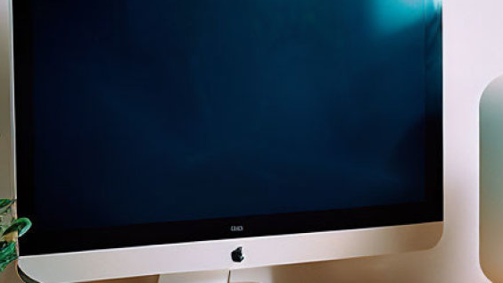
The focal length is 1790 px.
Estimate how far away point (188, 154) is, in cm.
209.7
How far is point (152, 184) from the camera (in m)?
2.082
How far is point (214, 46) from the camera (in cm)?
209.2
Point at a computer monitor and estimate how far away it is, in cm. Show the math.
Location: (224, 107)
Opposite edges: (13, 129), (441, 86)
Span in pixels = sqrt((441 - 13)^2 + (129 - 86)^2) = 430 px
Real span: about 50.6 cm
Distance = focal length * real span / span in pixels = 1790 * 50.6 / 430 = 210.6 cm
